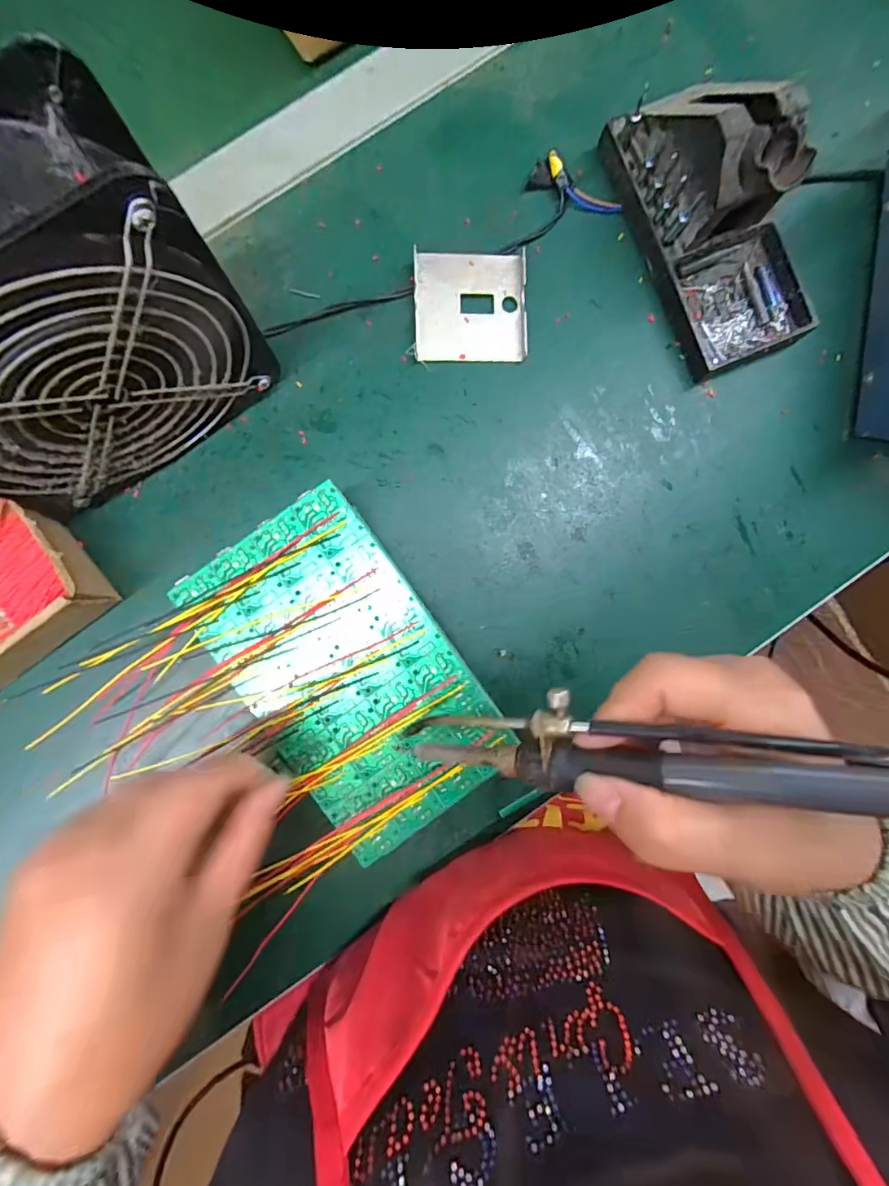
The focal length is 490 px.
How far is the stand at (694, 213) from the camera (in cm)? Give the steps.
Endpoints: (705, 83), (705, 381)
Actual size ≈ 17.1 cm
Size in pixels = 381 - 83 = 298 px
Depth = focal length × actual size / size in pixels = 490 × 17.1 / 298 = 28.1 cm
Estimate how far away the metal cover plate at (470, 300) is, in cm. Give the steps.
Endpoints: (414, 307), (525, 307)
Actual size ≈ 6.9 cm
Size in pixels = 525 - 414 = 111 px
Depth = focal length × actual size / size in pixels = 490 × 6.9 / 111 = 30.5 cm
